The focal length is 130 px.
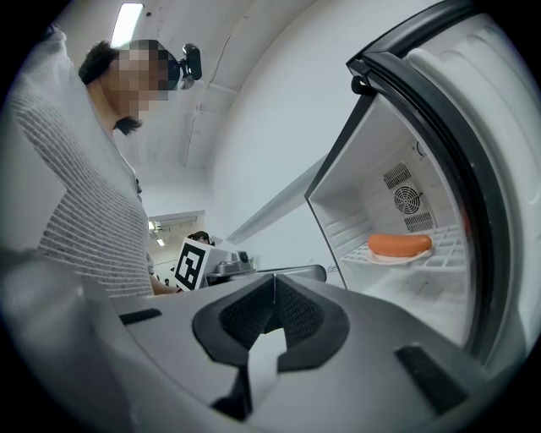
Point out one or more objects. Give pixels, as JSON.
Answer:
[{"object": "plate", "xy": [396, 259]}]

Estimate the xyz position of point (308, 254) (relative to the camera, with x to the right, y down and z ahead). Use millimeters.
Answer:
(327, 373, 1080)

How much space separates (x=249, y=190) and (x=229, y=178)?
466mm

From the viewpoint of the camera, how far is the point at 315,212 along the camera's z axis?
1.429 feet

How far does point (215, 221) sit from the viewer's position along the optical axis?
2011 millimetres

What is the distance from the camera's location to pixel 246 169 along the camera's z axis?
1.32m

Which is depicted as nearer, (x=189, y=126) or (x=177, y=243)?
(x=189, y=126)

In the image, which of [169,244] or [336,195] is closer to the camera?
[336,195]

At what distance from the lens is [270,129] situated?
101.8 centimetres

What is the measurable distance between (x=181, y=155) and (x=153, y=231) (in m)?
2.88

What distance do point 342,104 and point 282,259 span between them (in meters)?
1.41

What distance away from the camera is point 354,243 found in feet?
1.32

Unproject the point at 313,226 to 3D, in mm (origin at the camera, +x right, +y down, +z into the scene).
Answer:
(342, 110, 1031)

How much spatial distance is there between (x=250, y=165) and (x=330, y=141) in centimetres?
81.4

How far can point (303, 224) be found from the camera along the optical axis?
3.590ft

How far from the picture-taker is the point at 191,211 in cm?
182.6

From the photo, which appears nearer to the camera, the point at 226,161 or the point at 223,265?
the point at 223,265

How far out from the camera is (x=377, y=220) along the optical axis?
399 mm
